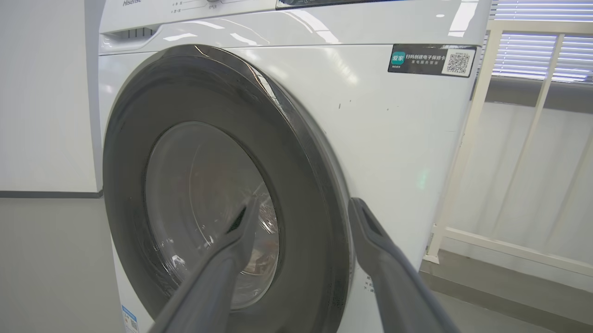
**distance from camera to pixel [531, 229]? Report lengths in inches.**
Around 32.5 in.

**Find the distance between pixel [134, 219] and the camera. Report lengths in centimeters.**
Depth: 41.8 cm.

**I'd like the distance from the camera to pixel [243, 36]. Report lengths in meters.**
Roughly 0.272 m.

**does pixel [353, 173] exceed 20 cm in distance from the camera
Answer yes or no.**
Yes

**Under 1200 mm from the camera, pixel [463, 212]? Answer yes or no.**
Yes

